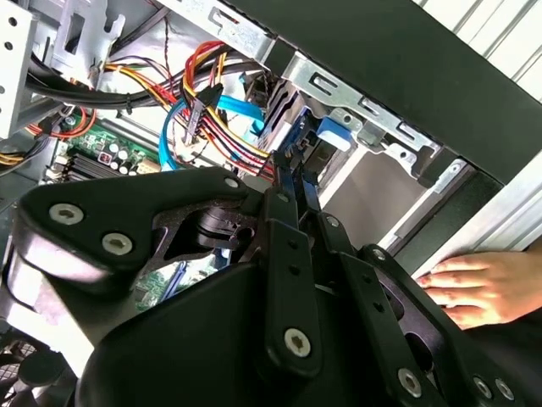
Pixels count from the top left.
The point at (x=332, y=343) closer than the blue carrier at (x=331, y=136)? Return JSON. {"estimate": true}
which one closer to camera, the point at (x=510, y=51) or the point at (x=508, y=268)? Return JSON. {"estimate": "point at (x=510, y=51)"}
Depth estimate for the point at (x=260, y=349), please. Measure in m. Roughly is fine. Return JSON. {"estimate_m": 0.06}
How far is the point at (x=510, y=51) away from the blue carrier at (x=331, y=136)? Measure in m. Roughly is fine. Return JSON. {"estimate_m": 0.25}
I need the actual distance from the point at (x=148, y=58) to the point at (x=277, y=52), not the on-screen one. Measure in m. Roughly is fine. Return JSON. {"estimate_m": 0.19}
